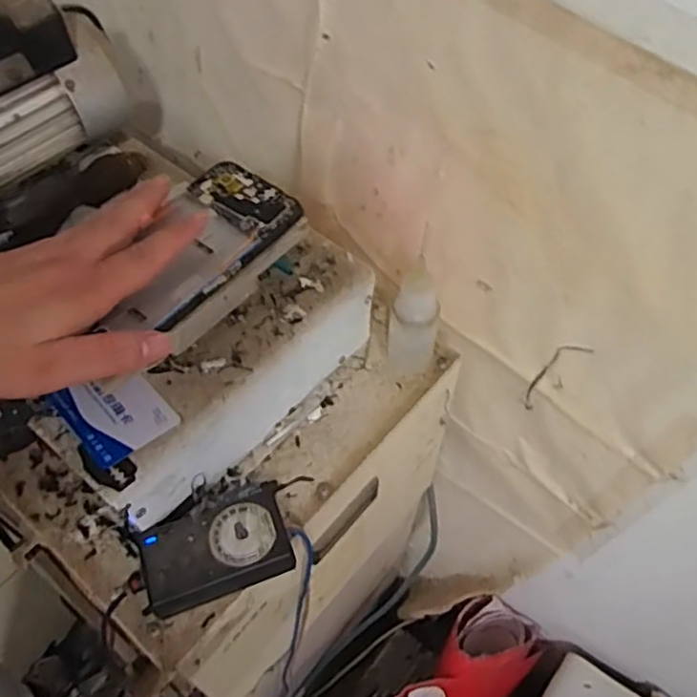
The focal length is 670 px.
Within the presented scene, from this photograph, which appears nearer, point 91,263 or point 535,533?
point 91,263

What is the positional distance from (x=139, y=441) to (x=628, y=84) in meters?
0.348

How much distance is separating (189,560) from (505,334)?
0.313 m

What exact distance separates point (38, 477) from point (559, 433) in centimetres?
43.0

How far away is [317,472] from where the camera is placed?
0.476 metres

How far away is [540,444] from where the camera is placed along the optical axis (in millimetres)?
638

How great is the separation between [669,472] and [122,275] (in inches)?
17.52

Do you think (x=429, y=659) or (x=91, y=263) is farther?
(x=429, y=659)

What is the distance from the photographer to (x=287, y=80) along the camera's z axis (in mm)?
565

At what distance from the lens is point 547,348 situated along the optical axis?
21.37 inches

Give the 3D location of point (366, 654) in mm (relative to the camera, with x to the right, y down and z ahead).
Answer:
(28, 485, 1061)

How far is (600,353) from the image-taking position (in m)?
0.509

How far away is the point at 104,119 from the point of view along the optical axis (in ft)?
1.929

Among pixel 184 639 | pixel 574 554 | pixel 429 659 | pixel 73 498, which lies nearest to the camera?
pixel 184 639

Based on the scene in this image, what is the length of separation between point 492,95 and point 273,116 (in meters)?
0.235

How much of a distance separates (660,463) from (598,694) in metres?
0.424

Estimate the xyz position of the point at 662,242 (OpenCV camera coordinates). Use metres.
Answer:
(0.194, -0.065, 0.414)

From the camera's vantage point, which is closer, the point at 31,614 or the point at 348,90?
the point at 348,90

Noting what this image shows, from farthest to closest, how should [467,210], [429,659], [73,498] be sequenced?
[429,659] → [467,210] → [73,498]

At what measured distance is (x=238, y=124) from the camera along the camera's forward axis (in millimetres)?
640

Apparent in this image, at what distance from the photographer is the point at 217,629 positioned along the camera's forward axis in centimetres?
42.7

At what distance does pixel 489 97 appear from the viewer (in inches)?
17.36

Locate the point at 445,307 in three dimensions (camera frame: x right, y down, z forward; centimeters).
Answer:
(8.5, -3.6, 58.8)
